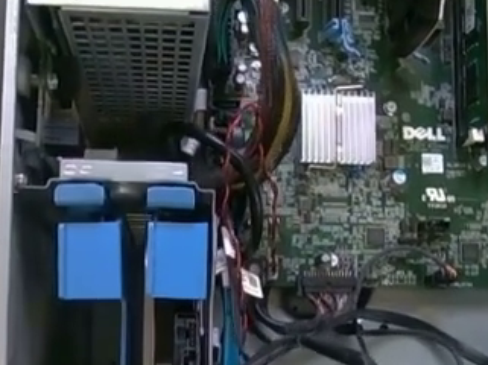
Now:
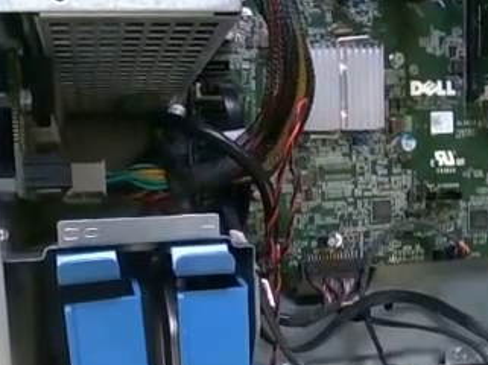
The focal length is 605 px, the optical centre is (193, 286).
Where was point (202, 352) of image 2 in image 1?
[166, 272]
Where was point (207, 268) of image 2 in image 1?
[172, 202]
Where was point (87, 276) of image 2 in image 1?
[77, 199]
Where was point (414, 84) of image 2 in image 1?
[406, 129]
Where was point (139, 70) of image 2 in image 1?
[148, 79]
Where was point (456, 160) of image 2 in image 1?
[447, 197]
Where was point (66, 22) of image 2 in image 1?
[81, 17]
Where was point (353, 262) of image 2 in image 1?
[346, 279]
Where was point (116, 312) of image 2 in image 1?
[99, 234]
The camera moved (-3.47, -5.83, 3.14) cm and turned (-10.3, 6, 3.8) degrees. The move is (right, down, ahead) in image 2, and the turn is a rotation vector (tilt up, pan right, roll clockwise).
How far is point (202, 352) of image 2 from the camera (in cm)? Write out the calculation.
In image 1: (166, 272)
Lens distortion: small
Without the rotation = (166, 272) rotated by (10.3, -6, -3.8) degrees = (96, 165)
Parallax in y = 165 - 352 = -187 px
Pixels from centre = 165 - 286 = -121 px
Depth = (focal length · move down - pixels from centre · move ahead) / parallax = (605 · (-5.83) - (-121) · 3.14) / (-187) = (-3527.15 - (-379.94)) / (-187) = -3147.21 / (-187) = 16.8 cm
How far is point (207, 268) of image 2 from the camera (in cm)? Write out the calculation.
In image 1: (172, 202)
Lens distortion: small
Without the rotation = (172, 202) rotated by (10.3, -6, -3.8) degrees = (96, 89)
Parallax in y = 89 - 268 = -179 px
Pixels from centre = 89 - 286 = -197 px
Depth = (focal length · move down - pixels from centre · move ahead) / parallax = (605 · (-5.83) - (-197) · 3.14) / (-179) = (-3527.15 - (-618.58)) / (-179) = -2908.57 / (-179) = 16.2 cm
